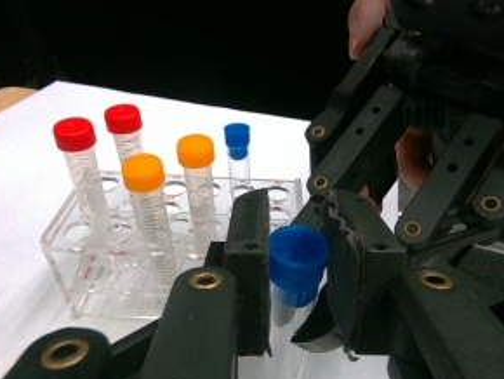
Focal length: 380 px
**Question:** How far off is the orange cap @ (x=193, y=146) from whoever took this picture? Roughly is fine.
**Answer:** Around 21 cm.

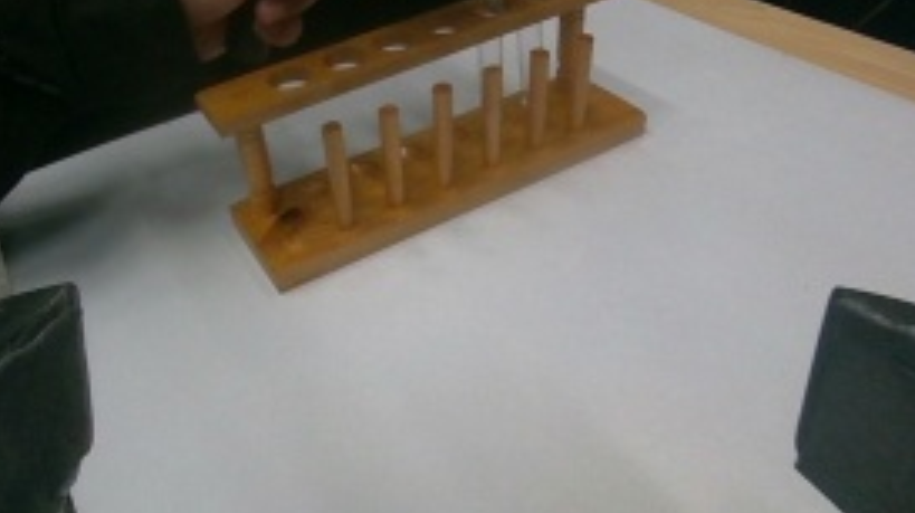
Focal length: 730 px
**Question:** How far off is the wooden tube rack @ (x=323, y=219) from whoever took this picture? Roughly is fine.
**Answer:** Around 38 cm.

